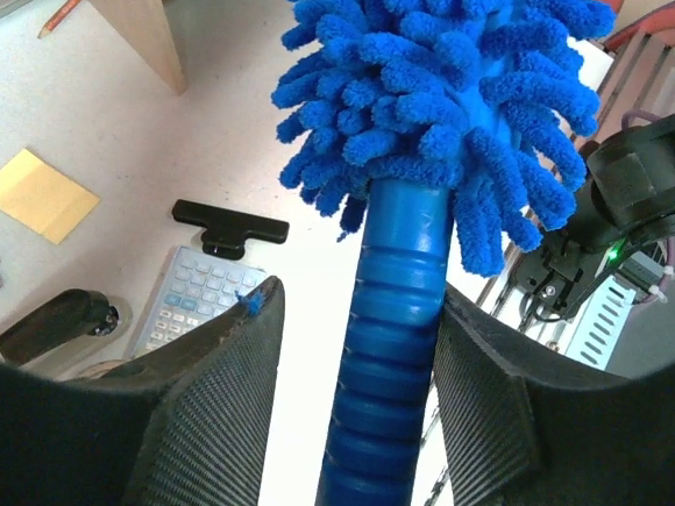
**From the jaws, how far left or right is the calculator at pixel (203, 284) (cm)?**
Just about 12.5 centimeters to the left.

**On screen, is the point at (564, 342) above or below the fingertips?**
In the photo, the point at (564, 342) is below the fingertips.

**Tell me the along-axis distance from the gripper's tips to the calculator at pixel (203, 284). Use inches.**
4.8 inches ahead.

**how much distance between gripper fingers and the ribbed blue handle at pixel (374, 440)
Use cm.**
It's 4.9 centimeters.

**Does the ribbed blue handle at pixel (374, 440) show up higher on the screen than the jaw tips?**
No.

